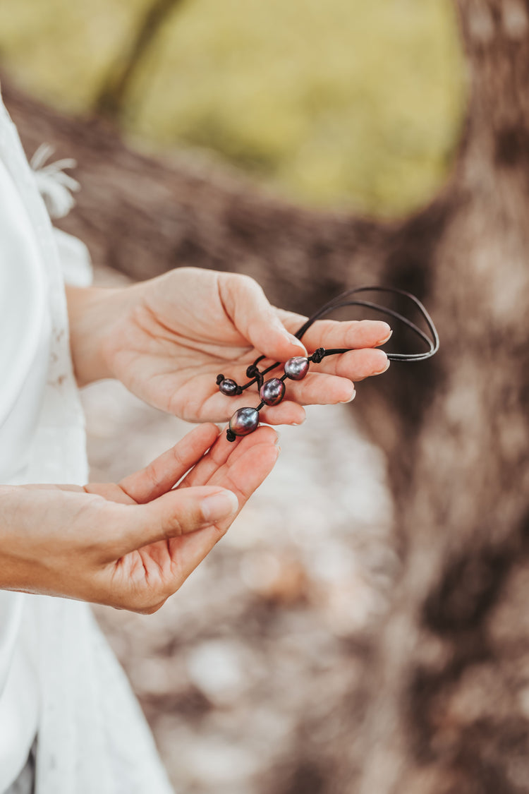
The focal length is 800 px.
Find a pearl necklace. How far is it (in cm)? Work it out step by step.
Pixel: (304, 363)
Endpoints: (229, 421), (421, 304)
Size in the image = sqrt((421 - 229)^2 + (421 - 304)^2) = 225 px
Actual size ≈ 12.5 cm
Distance from the camera = focal length * actual size / size in the image = 800 * 12.5 / 225 = 44.4 cm
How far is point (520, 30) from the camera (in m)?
0.53
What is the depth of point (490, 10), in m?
0.54
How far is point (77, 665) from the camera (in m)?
0.49
